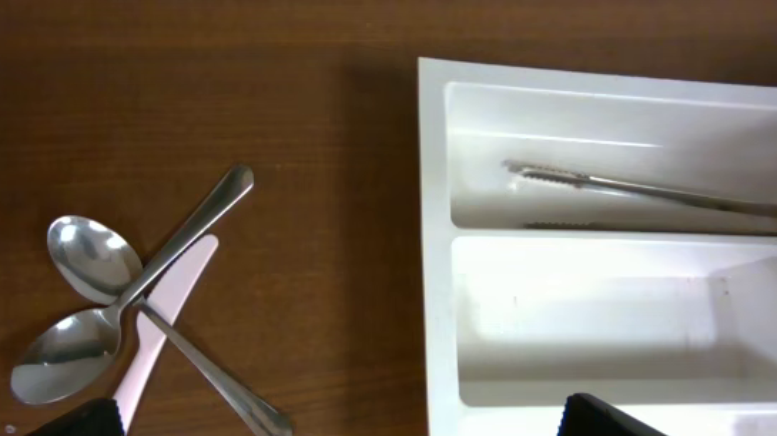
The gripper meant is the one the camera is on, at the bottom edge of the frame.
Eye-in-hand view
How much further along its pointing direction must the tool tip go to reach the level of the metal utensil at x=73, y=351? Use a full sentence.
Looking down the gripper's axis, the fingertips are behind the metal utensil at x=73, y=351 by 14.6 cm.
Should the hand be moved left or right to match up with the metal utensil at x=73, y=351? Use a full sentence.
In this image, the metal utensil at x=73, y=351 sits on the gripper's left.
